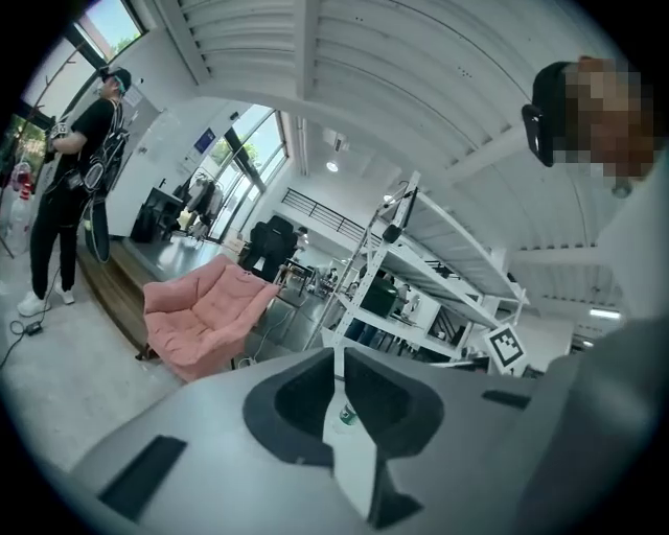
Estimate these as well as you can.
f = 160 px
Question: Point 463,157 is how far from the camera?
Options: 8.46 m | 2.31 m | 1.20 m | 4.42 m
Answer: 1.20 m

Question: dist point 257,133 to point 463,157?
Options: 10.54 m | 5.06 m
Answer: 5.06 m

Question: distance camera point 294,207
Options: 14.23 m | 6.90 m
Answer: 6.90 m

